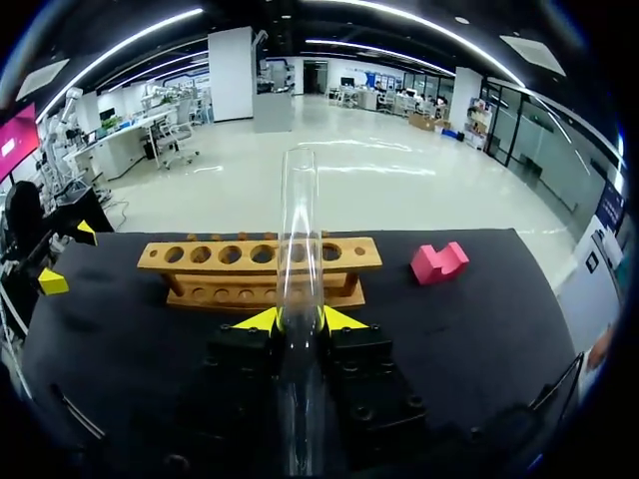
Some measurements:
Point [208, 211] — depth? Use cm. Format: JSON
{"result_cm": 169.6}
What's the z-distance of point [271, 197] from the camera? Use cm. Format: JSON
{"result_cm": 188.7}
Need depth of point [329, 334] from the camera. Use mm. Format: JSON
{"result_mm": 79}
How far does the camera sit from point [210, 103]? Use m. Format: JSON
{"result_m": 3.998}
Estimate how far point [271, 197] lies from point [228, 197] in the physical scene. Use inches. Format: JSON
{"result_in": 16.2}
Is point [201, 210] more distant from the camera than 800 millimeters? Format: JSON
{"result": true}
